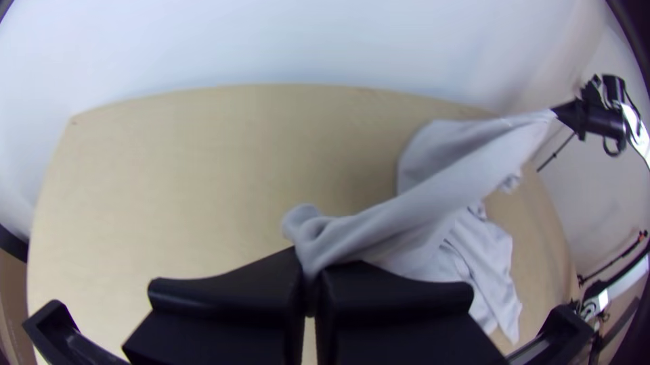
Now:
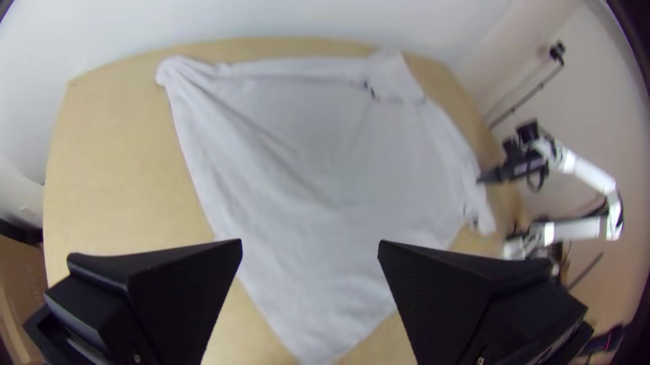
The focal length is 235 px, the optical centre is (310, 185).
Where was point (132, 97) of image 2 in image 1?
[129, 156]
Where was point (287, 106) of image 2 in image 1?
[341, 188]
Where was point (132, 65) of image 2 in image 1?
[136, 110]
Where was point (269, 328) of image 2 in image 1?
out of view
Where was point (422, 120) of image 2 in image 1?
[491, 192]
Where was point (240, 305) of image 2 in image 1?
out of view
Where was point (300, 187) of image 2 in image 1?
hidden
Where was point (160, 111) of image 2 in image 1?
[163, 183]
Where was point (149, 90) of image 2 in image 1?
[151, 149]
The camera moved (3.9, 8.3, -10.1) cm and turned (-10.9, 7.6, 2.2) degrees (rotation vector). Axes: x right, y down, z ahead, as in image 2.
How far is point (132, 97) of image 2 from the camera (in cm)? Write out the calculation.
Same point in image 1: (129, 156)
Lens distortion: too large to triangulate
Estimated depth ~ 29.9 cm
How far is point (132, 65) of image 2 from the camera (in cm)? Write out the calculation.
Same point in image 1: (136, 110)
Lens distortion: too large to triangulate
Estimated depth ~ 32.1 cm
